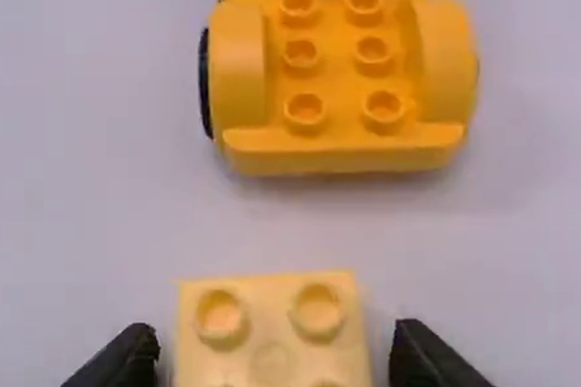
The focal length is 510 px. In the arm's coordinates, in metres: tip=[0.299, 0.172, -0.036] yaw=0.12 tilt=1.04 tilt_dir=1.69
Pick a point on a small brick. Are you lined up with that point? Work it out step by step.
Small brick: at (273, 379)
Going straight down, the gripper lands at: (278, 351)
Gap right in the picture ≈ -0.001 m
Gap up in the picture ≈ -0.007 m
Picture right, in the arm's axes = (cos(yaw), sin(yaw)) = (cos(0.12), sin(0.12)) = (0.993, 0.120)
Picture up, in the arm's axes = (-sin(yaw), cos(yaw)) = (-0.120, 0.993)
Move = gap right × picture right + gap up × picture up = -0.001 × (0.993, 0.120) + (-0.007) × (-0.120, 0.993) = (0.000, -0.007) m
Target = tip + move = (0.299, 0.172) + (0.000, -0.007) = (0.299, 0.165) m
Distance to move = √(0.000² + (-0.007)²) = 0.007 m
Lined up (within 0.02 m)? 0.007 < 0.02, so yes
